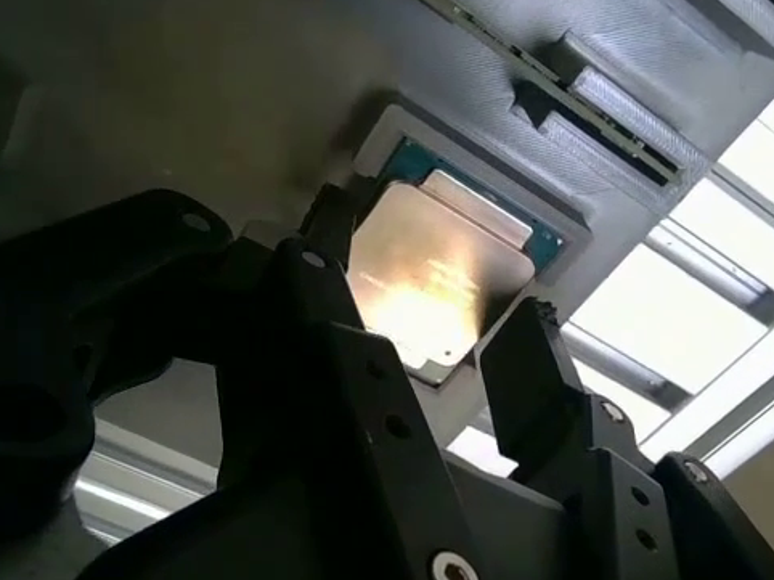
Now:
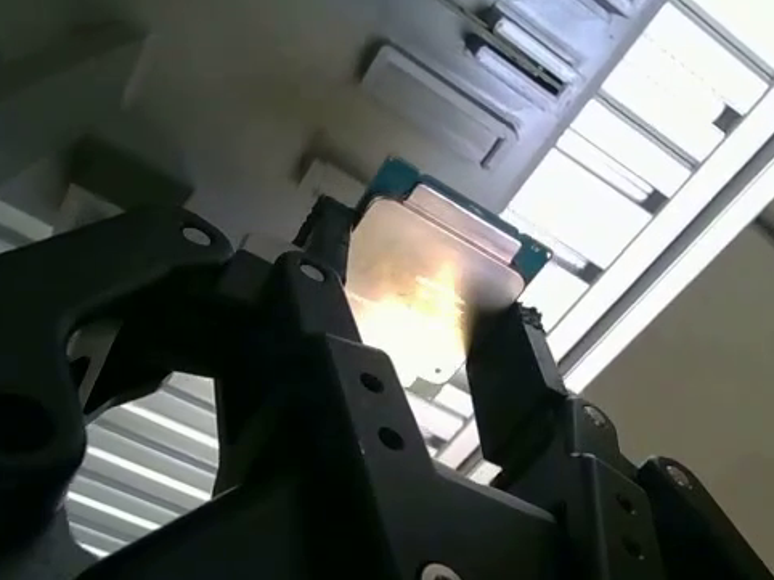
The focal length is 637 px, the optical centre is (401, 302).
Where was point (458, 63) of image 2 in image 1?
[502, 126]
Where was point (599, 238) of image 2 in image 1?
[691, 357]
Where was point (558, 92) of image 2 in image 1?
[667, 182]
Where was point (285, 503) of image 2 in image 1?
on the gripper
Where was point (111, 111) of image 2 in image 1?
out of view
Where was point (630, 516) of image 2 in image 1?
on the gripper
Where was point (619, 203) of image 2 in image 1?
[723, 312]
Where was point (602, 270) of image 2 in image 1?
[692, 395]
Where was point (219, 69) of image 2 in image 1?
[141, 135]
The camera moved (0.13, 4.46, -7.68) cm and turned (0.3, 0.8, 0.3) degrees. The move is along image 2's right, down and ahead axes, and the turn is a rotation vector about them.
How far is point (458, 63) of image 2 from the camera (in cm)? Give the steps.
In image 1: (502, 126)
Lens distortion: small
Corrected for the turn = (502, 126) rotated by (-0.3, -0.8, -0.3) degrees = (492, 129)
Disparity in y = 129 − 63 = 66 px
Pixels from centre = 129 − 302 = -173 px
Depth = (focal length × move down − pixels from centre × move ahead) ÷ disparity = (637 × 4.46 − (-173) × (-7.68)) ÷ 66 = (2841.02 − 1328.64) ÷ 66 = 1512.38 ÷ 66 = 22.9 cm
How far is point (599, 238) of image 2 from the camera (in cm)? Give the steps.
In image 1: (691, 357)
Lens distortion: small
Corrected for the turn = (691, 357) rotated by (-0.3, -0.8, -0.3) degrees = (681, 359)
Disparity in y = 359 − 238 = 121 px
Pixels from centre = 359 − 302 = 57 px
Depth = (focal length × move down − pixels from centre × move ahead) ÷ disparity = (637 × 4.46 − 57 × (-7.68)) ÷ 121 = (2841.02 − (-437.76)) ÷ 121 = 3278.78 ÷ 121 = 27.1 cm
